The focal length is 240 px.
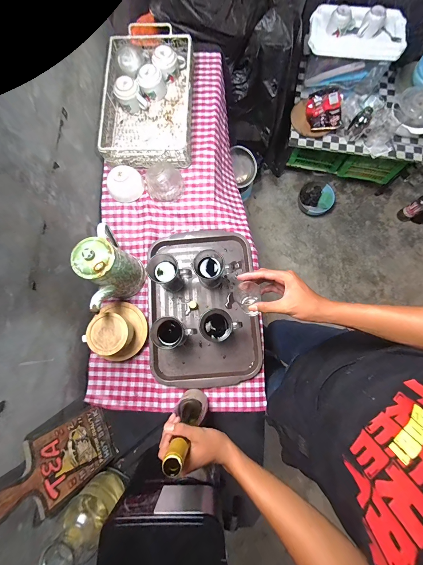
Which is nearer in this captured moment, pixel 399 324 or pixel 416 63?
pixel 399 324

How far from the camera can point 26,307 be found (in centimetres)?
48.8

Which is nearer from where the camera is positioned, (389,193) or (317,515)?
(317,515)

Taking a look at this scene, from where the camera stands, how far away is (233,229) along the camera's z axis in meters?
0.744

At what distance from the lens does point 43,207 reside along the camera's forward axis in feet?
1.744

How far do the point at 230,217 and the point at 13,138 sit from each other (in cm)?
53.1

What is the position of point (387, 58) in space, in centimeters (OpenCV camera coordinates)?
(76.2, -96.7, 105.7)

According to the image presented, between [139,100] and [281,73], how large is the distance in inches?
22.05

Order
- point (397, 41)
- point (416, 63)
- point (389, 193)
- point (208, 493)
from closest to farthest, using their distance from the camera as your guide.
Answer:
point (208, 493) → point (397, 41) → point (416, 63) → point (389, 193)

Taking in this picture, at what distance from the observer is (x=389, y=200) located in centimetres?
157.9

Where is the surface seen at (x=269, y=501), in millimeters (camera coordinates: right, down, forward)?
(88, 328, 367)

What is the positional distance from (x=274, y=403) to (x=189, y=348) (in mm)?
264

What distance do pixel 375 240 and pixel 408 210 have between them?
0.753ft

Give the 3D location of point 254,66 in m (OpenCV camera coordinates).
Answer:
(0.162, -0.815, 0.923)

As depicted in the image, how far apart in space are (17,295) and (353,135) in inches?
55.85

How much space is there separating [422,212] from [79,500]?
1991 millimetres

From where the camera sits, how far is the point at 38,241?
20.14 inches

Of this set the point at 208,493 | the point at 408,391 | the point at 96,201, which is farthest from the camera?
the point at 96,201

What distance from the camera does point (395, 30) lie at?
1038mm

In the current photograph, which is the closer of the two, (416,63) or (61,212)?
(61,212)

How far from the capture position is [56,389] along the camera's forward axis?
1.925ft

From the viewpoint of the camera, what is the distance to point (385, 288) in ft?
4.797

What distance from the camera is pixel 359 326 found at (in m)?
0.374
